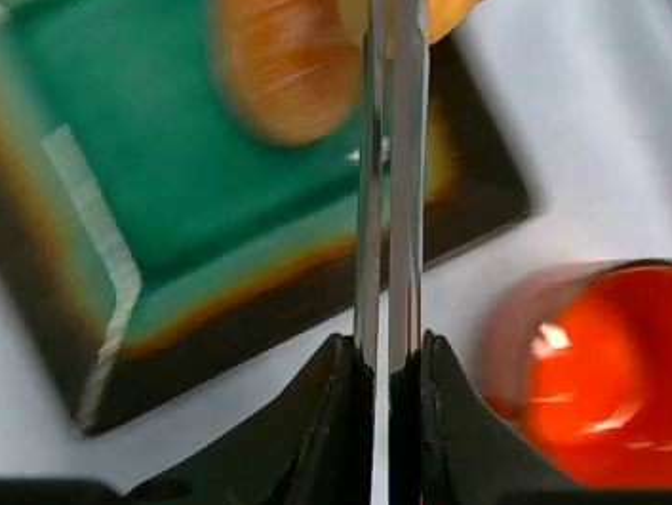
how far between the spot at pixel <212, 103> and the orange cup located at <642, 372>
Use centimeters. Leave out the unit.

22

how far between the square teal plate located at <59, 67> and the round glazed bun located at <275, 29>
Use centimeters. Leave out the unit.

9

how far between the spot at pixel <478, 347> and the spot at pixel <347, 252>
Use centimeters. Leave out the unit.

7

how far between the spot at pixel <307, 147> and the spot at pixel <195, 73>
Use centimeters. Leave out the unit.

5

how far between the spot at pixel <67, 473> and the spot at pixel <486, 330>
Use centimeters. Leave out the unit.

18

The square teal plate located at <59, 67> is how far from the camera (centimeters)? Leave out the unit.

31

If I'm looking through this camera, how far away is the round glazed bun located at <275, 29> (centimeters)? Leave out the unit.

28

